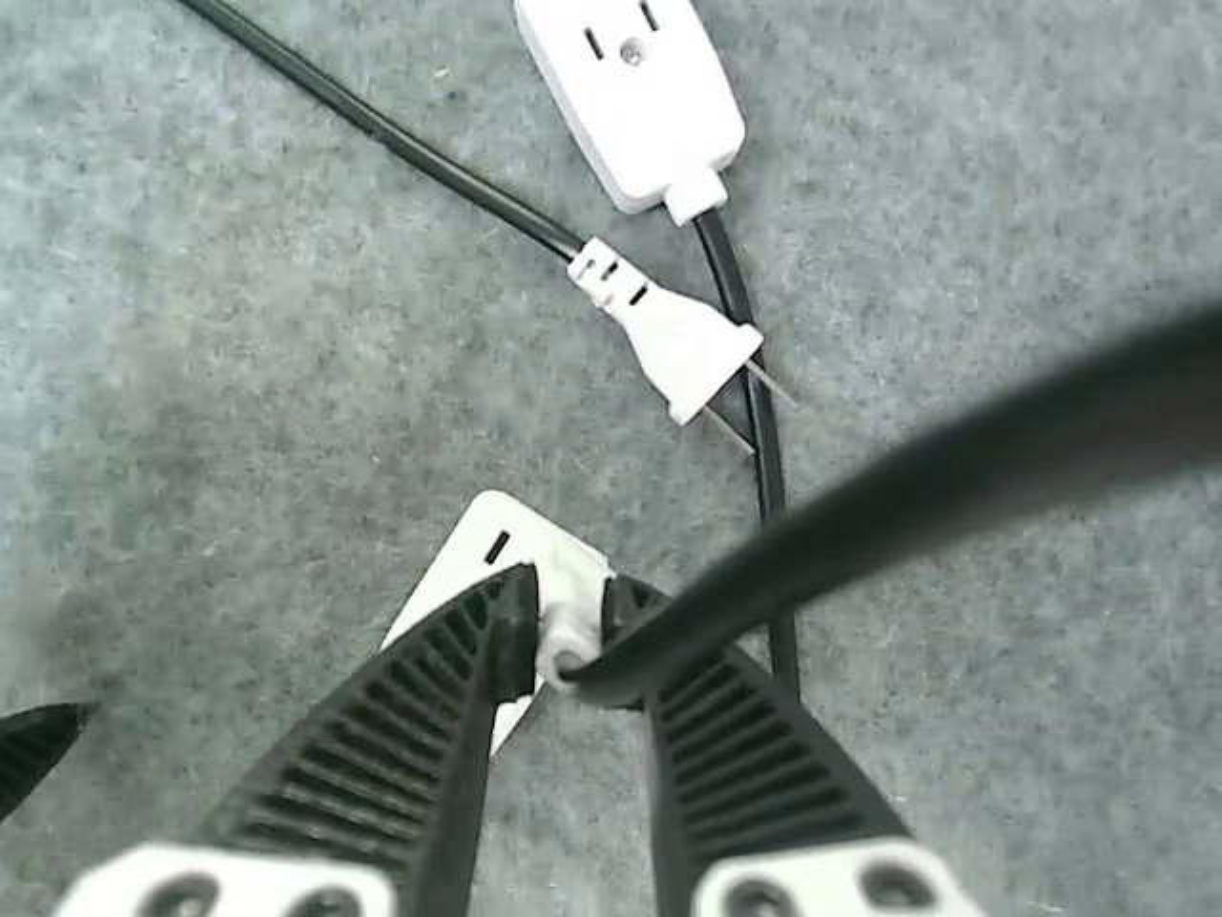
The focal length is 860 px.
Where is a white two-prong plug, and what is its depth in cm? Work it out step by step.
Pixel: (673, 348)
Edges: (601, 241), (724, 385)
Size in pixels = sqrt((724 - 601)**2 + (385 - 241)**2) = 189 px
Physical size ~ 3.8 cm
Distance from the camera = focal length * physical size / size in pixels = 860 * 3.8 / 189 = 17.3 cm
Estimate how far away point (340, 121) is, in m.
0.19
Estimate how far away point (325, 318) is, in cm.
19.0
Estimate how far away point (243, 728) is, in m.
0.18
